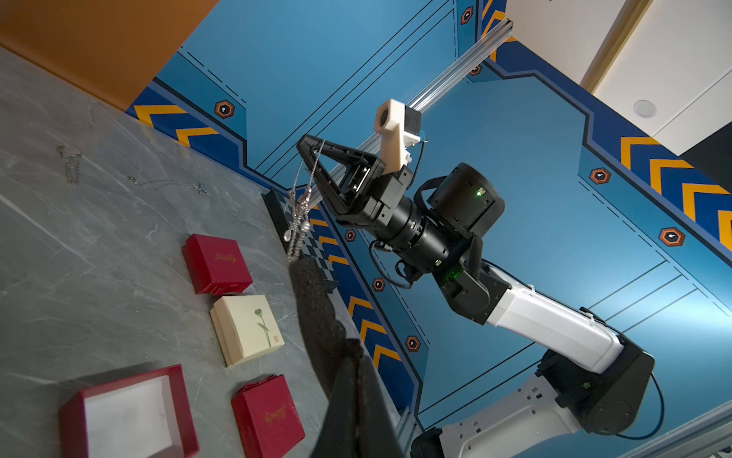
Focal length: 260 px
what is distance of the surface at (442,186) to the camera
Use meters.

0.297

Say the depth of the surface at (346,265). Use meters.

0.919

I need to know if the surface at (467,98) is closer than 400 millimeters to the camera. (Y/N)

N

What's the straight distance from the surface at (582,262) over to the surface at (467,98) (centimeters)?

56.5

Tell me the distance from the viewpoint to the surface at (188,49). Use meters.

0.491

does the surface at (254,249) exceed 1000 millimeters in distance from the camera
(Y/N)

N

